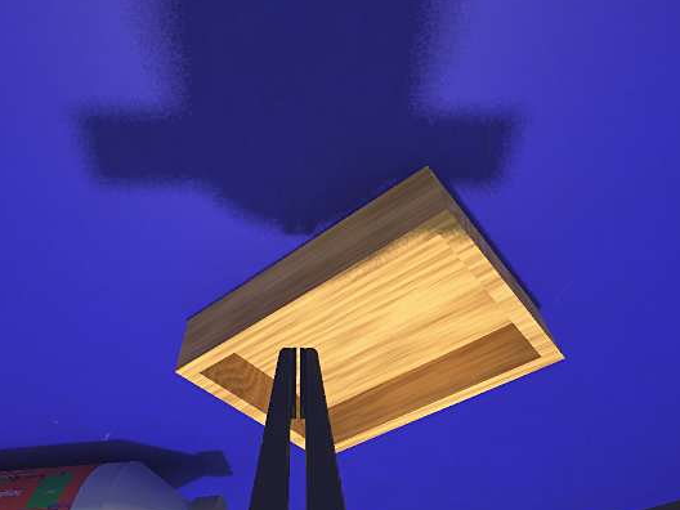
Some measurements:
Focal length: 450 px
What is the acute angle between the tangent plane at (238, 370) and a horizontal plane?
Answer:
90 degrees.
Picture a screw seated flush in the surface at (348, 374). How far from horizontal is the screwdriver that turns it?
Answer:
90 degrees.
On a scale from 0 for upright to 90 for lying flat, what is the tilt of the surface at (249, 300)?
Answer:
0 degrees.
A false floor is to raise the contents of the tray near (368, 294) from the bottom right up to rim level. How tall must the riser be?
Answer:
19 millimeters.
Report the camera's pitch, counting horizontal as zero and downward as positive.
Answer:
49 degrees.
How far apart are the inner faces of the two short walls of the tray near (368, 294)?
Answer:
104 millimeters.
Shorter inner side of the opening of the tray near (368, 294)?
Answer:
76 millimeters.
